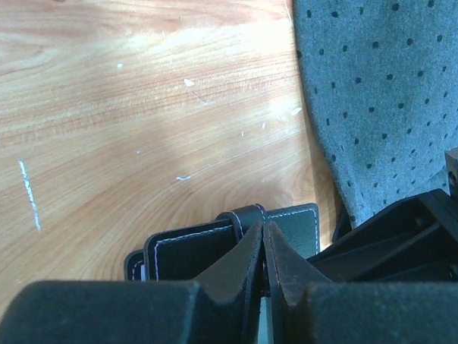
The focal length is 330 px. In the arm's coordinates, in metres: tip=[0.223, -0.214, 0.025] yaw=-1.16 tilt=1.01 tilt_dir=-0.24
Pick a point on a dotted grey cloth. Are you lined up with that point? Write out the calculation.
Dotted grey cloth: pixel (423, 68)
Going straight down, the gripper lands at: (261, 226)
Offset right in the image: about 0.129 m
Offset up in the image: about 0.088 m
Image right, in the arm's axes = (cos(yaw), sin(yaw)) = (cos(-1.16), sin(-1.16)) = (0.399, -0.917)
Image up, in the arm's axes = (-sin(yaw), cos(yaw)) = (0.917, 0.399)
Move = offset right * image right + offset up * image up = 0.129 * (0.399, -0.917) + 0.088 * (0.917, 0.399) = (0.132, -0.083) m
New position = tip + move = (0.223, -0.214) + (0.132, -0.083) = (0.355, -0.297) m
Length of the move = sqrt(0.132^2 + (-0.083)^2) = 0.156 m
Lined up (within 0.02 m)? 0.156 >= 0.02, so no
